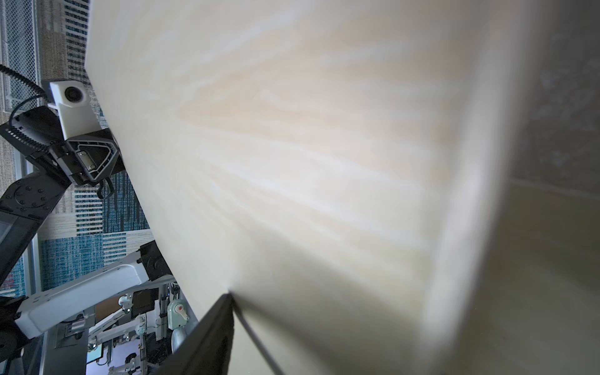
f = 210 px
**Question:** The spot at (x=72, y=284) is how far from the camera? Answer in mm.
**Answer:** 419 millimetres

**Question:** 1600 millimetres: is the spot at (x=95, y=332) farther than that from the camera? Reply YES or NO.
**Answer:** NO

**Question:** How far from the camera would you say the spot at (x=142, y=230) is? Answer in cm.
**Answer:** 76.0 centimetres

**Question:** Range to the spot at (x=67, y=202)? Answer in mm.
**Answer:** 624 millimetres

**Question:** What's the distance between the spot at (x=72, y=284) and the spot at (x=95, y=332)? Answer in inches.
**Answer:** 34.9 inches

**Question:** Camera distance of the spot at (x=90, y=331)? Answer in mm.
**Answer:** 942 millimetres

